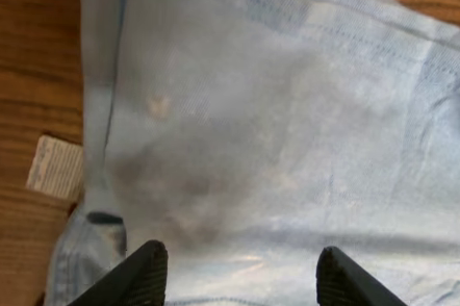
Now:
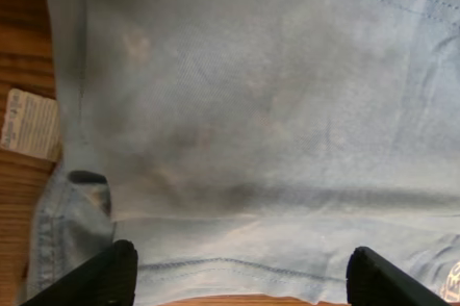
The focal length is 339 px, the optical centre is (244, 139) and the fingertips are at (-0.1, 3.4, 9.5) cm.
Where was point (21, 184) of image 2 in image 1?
[41, 222]
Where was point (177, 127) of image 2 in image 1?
[191, 176]
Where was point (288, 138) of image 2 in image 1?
[294, 187]
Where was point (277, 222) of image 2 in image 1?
[281, 264]
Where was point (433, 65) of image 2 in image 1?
[429, 121]
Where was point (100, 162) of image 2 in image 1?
[118, 205]
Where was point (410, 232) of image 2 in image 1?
[411, 277]
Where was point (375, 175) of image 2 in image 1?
[375, 221]
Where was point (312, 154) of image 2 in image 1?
[316, 201]
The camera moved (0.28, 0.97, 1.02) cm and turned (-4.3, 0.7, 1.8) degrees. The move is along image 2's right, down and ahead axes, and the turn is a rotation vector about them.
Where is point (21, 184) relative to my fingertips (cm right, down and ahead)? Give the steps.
Match in image 1: (41, 222)
Lens distortion: small
Corrected for the turn = (41, 222) rotated by (4.3, -0.7, -1.8) degrees = (41, 202)
Disparity in x = 41 − 21 = 20 px
Pixels from centre = 41 − 244 = -203 px
Depth = (focal length × move right − pixels from centre × move ahead) / disparity = (339 × 0.28 − (-203) × 1.02) / 20 = (94.92 − (-207.06)) / 20 = 301.98 / 20 = 15.1 cm
Right of the camera = (x − centre x) × depth / focal length = (21 − 244) × 15.1 / 339 = -9.9 cm
Down from the camera = (y − centre y) × depth / focal length = (184 − 139) × 15.1 / 339 = 2.0 cm
From the fingertips = (right, down, depth) − fingertips = (-9.9, 2.0, 15.1) − (-0.1, 3.4, 9.5) = (-9.8, -1.4, 5.6) cm
Between the fingers? no
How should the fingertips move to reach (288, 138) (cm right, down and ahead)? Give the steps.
Match in image 1: (294, 187)
Lens distortion: small
Corrected for the turn = (294, 187) rotated by (4.3, -0.7, -1.8) degrees = (290, 160)
Disparity in y = 160 − 138 = 22 px
Pixels from centre = 160 − 139 = 21 px
Depth = (focal length × move down − pixels from centre × move ahead) / disparity = (339 × 0.97 − 21 × 1.02) / 22 = (328.83 − 21.42) / 22 = 307.41 / 22 = 14.0 cm
Right of the camera = (x − centre x) × depth / focal length = (288 − 244) × 14.0 / 339 = 1.8 cm
Down from the camera = (y − centre y) × depth / focal length = (138 − 139) × 14.0 / 339 = 0.0 cm
From the fingertips = (right, down, depth) − fingertips = (1.8, 0.0, 14.0) − (-0.1, 3.4, 9.5) = (1.9, -3.4, 4.5) cm
Between the fingers? no
